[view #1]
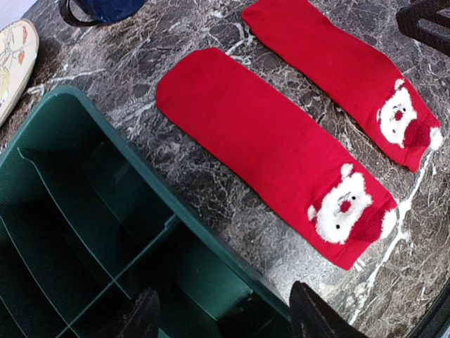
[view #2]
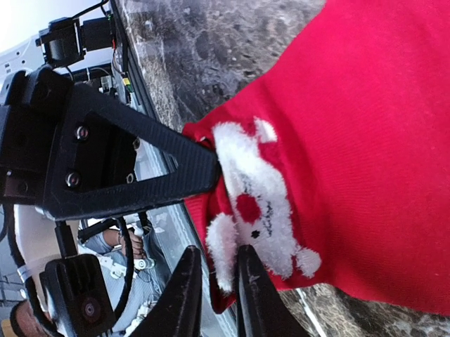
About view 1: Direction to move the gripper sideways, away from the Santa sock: left.
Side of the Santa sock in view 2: right.
